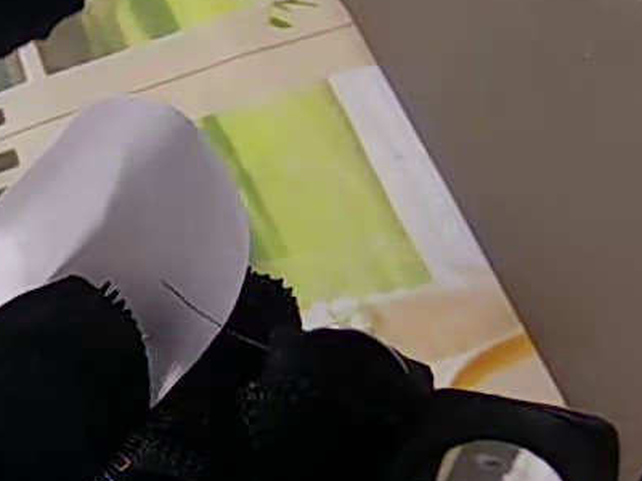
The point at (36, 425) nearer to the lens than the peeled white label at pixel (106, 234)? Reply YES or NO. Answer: YES
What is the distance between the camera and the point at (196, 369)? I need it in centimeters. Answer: 10.5 centimeters
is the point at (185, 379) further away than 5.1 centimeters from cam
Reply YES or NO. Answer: YES
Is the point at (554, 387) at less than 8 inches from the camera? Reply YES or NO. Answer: NO
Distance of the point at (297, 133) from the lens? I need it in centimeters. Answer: 55.3 centimeters
